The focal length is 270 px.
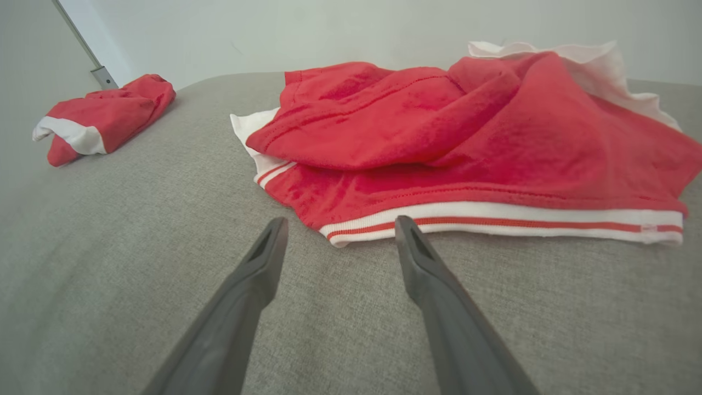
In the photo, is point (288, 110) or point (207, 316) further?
point (288, 110)

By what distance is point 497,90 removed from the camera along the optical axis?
0.122m

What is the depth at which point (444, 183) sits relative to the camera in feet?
0.460

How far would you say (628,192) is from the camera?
0.396 feet

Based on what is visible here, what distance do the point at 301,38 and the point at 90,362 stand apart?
2.064 feet

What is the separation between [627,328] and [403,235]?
95mm

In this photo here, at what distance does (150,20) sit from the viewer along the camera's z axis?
2.337 ft

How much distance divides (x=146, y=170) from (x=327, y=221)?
227mm

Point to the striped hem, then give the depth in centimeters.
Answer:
[341,221], 14.7 centimeters

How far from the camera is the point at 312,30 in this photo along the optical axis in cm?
54.4

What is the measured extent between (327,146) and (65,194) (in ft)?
1.037

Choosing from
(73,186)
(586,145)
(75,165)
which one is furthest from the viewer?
(75,165)

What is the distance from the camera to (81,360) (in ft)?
0.498

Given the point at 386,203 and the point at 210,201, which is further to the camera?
the point at 210,201

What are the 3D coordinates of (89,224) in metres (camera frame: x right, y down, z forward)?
(-0.234, 0.006, 0.231)

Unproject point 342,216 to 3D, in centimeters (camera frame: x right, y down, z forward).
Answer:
(-0.5, -0.1, 14.9)

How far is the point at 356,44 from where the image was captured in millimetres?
523

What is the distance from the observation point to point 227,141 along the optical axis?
26.2 centimetres
